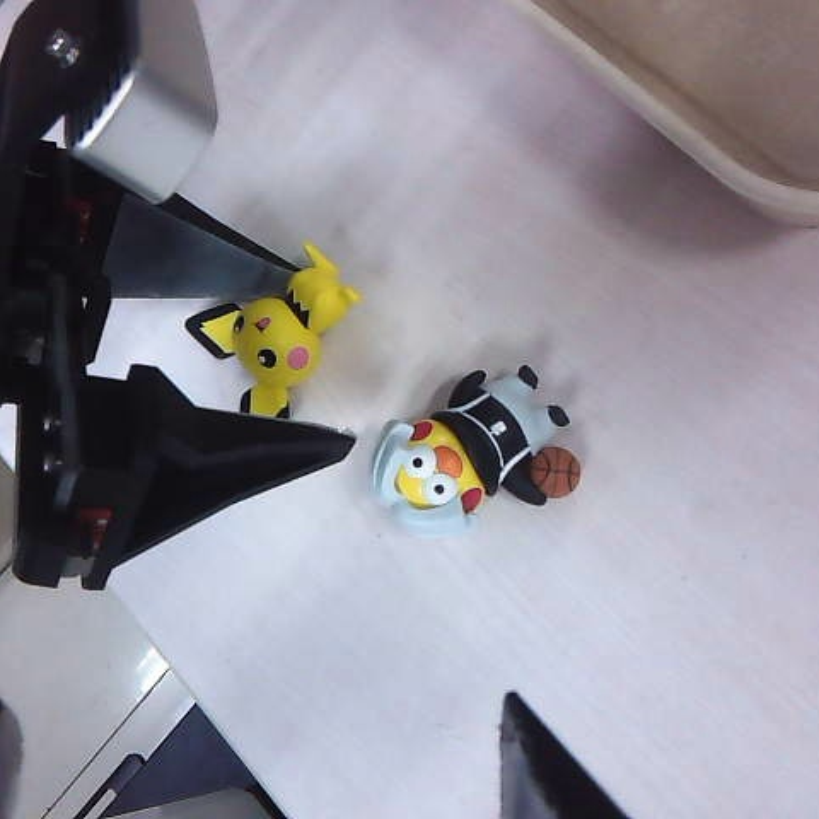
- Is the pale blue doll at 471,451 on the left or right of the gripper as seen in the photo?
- Right
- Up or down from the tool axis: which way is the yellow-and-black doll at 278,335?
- Down
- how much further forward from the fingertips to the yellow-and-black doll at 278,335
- 17.5 centimetres
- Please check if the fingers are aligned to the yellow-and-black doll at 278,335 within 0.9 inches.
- No
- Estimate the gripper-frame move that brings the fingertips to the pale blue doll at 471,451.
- 4.7 centimetres to the right, 5.2 centimetres down, 13.2 centimetres forward
